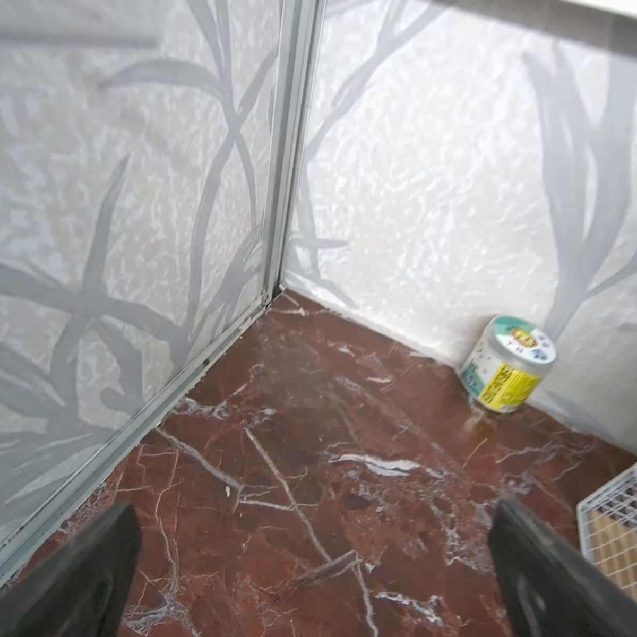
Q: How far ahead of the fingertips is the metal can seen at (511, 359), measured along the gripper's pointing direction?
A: 287 millimeters
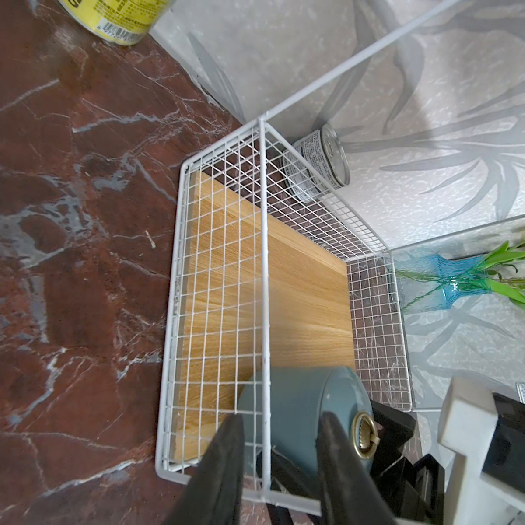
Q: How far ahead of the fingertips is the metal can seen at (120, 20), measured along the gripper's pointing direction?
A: 171 millimeters
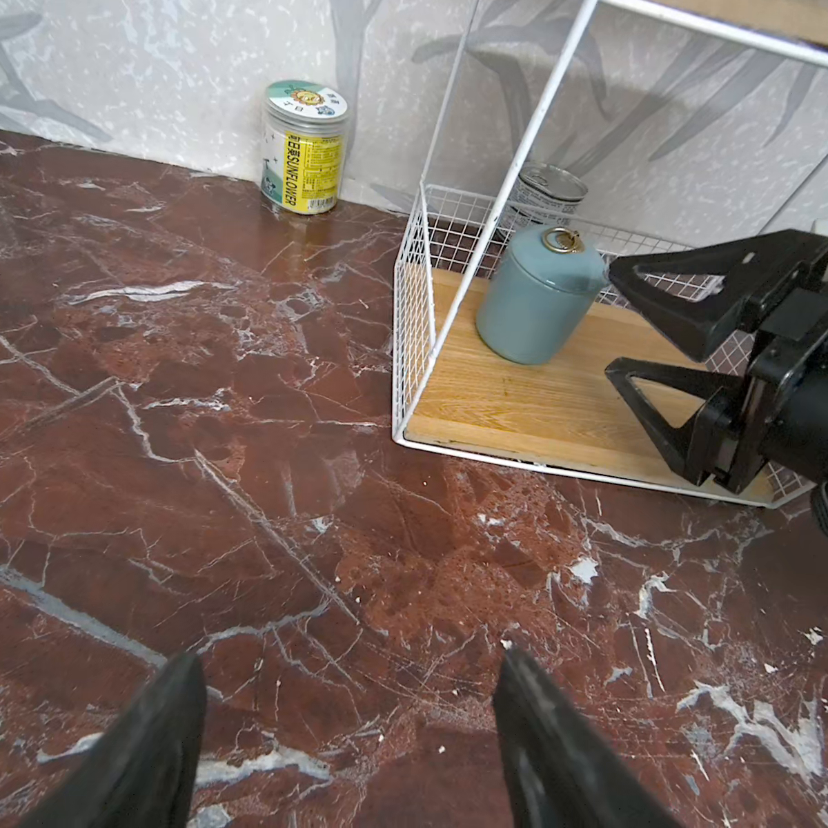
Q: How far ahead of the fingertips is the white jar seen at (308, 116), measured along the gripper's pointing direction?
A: 416 millimeters
